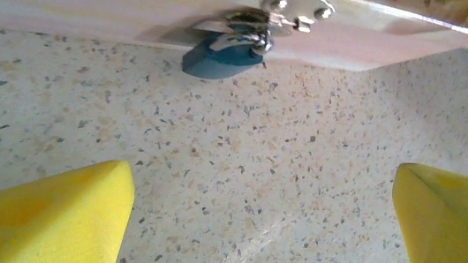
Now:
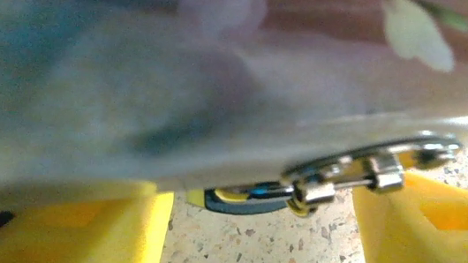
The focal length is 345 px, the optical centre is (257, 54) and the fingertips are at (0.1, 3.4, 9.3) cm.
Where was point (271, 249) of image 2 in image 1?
[210, 110]
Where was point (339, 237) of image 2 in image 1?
[255, 115]
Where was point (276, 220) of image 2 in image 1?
[216, 93]
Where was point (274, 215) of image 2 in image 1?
[215, 89]
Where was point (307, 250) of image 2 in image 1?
[233, 117]
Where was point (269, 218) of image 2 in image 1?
[212, 91]
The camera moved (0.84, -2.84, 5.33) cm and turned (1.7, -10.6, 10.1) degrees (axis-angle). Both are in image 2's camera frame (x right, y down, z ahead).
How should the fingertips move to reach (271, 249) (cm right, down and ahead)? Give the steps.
Match in image 1: (210, 110)
Lens distortion: small
With the camera's turn undone = (210, 110) rotated by (-1.7, 10.6, -10.1) degrees = (285, 122)
Parallax in y = 122 − 249 = -127 px
Pixels from centre = 122 − 54 = 68 px
Depth = (focal length × move down − pixels from centre × move ahead) / parallax = (345 × (-2.84) − 68 × 5.33) / (-127) = (-979.8 − 362.44) / (-127) = -1342.24 / (-127) = 10.6 cm
Right of the camera = (x − centre x) × depth / focal length = (271 − 257) × 10.6 / 345 = 0.4 cm
Down from the camera = (y − centre y) × depth / focal length = (249 − 54) × 10.6 / 345 = 6.0 cm
Offset = (right, down, depth) − fingertips = (0.4, 6.0, 10.6) − (0.1, 3.4, 9.3) = (0.3, 2.6, 1.3) cm
Between the fingers? no
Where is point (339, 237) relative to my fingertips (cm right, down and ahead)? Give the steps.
Match in image 1: (255, 115)
Lens distortion: small
With the camera's turn undone = (255, 115) rotated by (-1.7, 10.6, -10.1) degrees = (331, 121)
Parallax in y = 121 − 237 = -116 px
Pixels from centre = 121 − 54 = 67 px
Depth = (focal length × move down − pixels from centre × move ahead) / parallax = (345 × (-2.84) − 67 × 5.33) / (-116) = (-979.8 − 357.11) / (-116) = -1336.91 / (-116) = 11.5 cm
Right of the camera = (x − centre x) × depth / focal length = (339 − 257) × 11.5 / 345 = 2.7 cm
Down from the camera = (y − centre y) × depth / focal length = (237 − 54) × 11.5 / 345 = 6.1 cm
Offset = (right, down, depth) − fingertips = (2.7, 6.1, 11.5) − (0.1, 3.4, 9.3) = (2.6, 2.7, 2.2) cm
Between the fingers? no
